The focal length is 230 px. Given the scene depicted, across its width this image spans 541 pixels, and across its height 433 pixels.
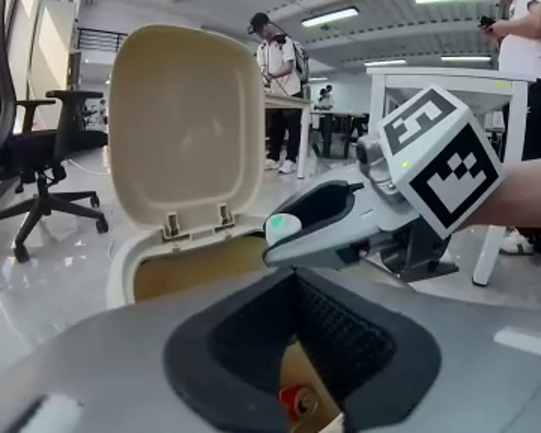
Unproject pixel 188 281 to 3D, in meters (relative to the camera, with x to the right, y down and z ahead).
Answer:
(-0.099, 0.082, 0.278)

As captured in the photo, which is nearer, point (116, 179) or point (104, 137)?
point (116, 179)

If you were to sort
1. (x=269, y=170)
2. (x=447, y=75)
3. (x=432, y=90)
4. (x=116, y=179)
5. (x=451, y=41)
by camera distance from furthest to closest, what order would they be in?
(x=451, y=41) → (x=269, y=170) → (x=447, y=75) → (x=116, y=179) → (x=432, y=90)

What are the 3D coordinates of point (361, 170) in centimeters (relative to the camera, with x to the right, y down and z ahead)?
(8.0, -3.8, 18.7)

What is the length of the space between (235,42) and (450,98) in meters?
0.25

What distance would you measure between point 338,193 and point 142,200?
0.21m

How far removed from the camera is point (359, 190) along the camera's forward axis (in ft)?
0.57

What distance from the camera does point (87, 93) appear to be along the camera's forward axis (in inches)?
27.71

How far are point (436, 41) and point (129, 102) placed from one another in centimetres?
633.2

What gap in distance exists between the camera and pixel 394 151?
0.13 metres

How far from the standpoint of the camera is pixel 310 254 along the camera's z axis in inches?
6.83

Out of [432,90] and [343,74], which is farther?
[343,74]

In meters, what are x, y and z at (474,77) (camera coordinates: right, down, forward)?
(0.652, -0.404, 0.463)

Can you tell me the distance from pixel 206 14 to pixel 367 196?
5.41m

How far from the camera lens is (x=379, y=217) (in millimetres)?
154

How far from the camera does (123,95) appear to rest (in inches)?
7.41

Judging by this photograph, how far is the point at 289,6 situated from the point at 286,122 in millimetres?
2854

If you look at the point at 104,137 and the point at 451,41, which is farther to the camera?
the point at 451,41

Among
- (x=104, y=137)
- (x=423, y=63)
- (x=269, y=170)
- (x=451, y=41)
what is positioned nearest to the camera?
(x=104, y=137)

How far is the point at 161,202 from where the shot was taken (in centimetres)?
25.2

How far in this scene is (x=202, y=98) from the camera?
0.24 metres

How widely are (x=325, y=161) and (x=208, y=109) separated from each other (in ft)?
10.08

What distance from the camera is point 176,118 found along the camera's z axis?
234 millimetres
